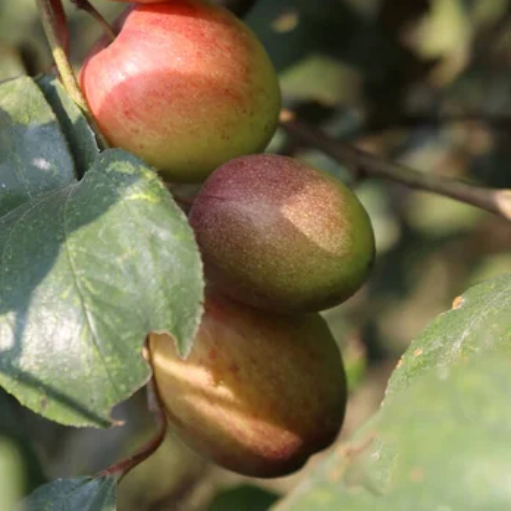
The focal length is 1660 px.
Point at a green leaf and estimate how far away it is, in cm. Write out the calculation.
Pixel: (81, 291)
Opposite edges: (8, 388), (160, 182)
Size in the image = √((160 − 8)² + (388 − 182)²) = 256 px
Actual size ≈ 4.2 cm
Distance = focal length × actual size / size in the image = 1660 × 4.2 / 256 = 27.2 cm
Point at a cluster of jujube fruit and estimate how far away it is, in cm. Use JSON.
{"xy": [175, 72], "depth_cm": 31.9}
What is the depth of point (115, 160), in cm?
28.7
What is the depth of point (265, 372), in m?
0.315
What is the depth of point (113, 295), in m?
0.273
